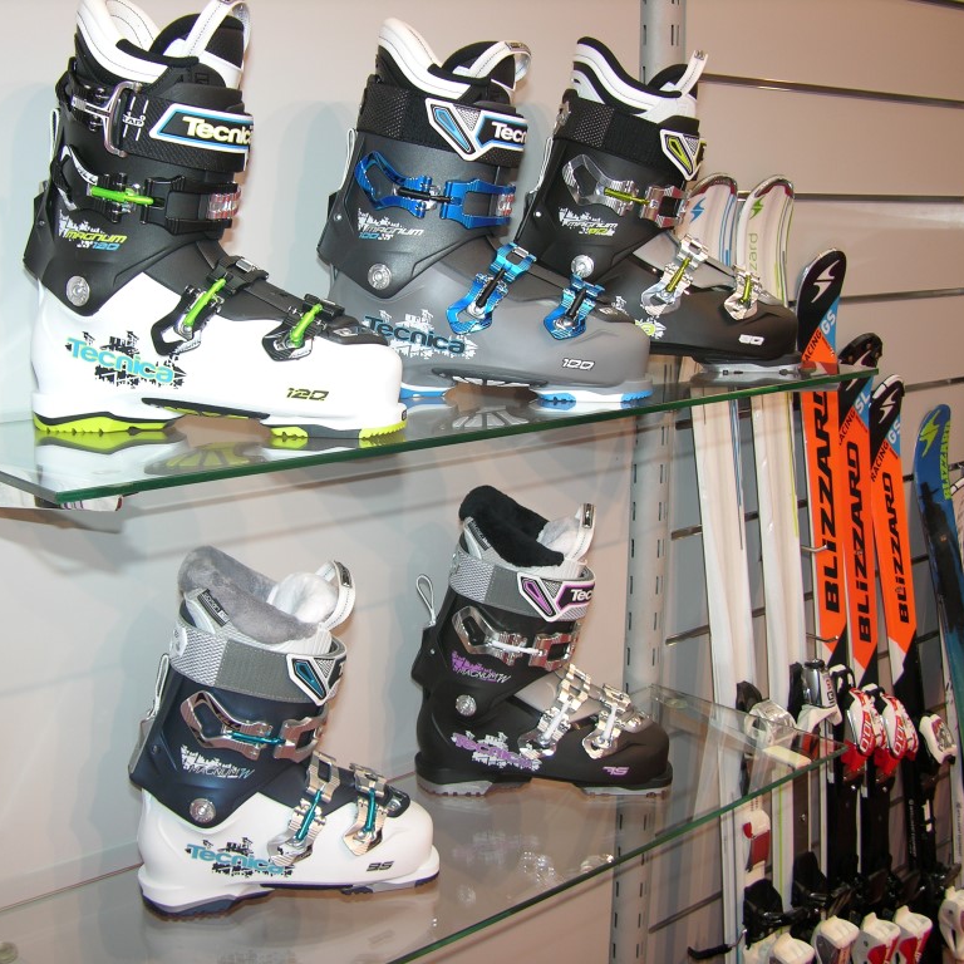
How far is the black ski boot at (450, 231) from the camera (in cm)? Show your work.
Opposite edges: (394, 19), (555, 409)
True size ~ 39.0 cm
Apparent size = sqrt((555 - 394)**2 + (409 - 19)**2) = 422 px
Focal length ~ 1300 px
Distance from the camera = focal length * true size / apparent size = 1300 * 39.0 / 422 = 120.1 cm
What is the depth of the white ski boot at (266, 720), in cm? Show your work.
Opposite edges: (213, 547), (213, 911)
True size ~ 33.2 cm
Apparent size = 911 - 547 = 364 px
Distance from the camera = focal length * true size / apparent size = 1300 * 33.2 / 364 = 118.6 cm
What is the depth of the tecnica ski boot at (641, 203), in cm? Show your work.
Opposite edges: (582, 37), (697, 362)
True size ~ 36.1 cm
Apparent size = sqrt((697 - 582)**2 + (362 - 37)**2) = 345 px
Distance from the camera = focal length * true size / apparent size = 1300 * 36.1 / 345 = 136.0 cm
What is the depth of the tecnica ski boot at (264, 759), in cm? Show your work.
Opposite edges: (213, 547), (213, 911)
True size ~ 33.2 cm
Apparent size = 911 - 547 = 364 px
Distance from the camera = focal length * true size / apparent size = 1300 * 33.2 / 364 = 118.6 cm
